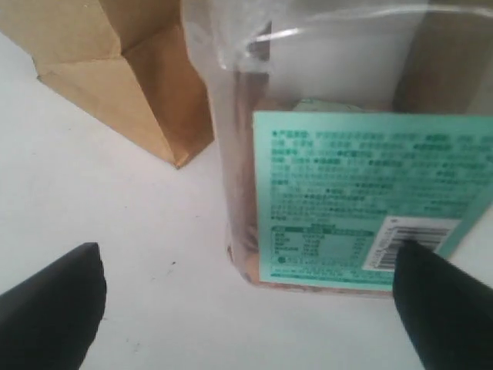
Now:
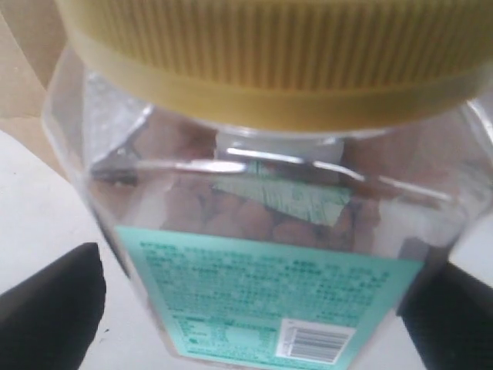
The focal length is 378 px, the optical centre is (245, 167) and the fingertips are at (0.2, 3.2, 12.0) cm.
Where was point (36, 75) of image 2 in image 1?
[104, 12]
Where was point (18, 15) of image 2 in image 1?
out of view
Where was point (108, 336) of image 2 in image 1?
[174, 269]
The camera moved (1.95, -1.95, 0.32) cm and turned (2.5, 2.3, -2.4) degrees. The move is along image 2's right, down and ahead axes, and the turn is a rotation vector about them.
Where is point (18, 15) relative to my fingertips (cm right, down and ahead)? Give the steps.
Same point in image 1: out of view, so can't triangulate
Estimated depth: about 15.4 cm
Right of the camera: about -9.1 cm
Down from the camera: about -6.1 cm
From the fingertips = (right, down, depth) - fingertips = (-9.1, -6.1, 15.4) - (0.2, 3.2, 12.0) = (-9.3, -9.3, 3.4) cm
Between the fingers? no
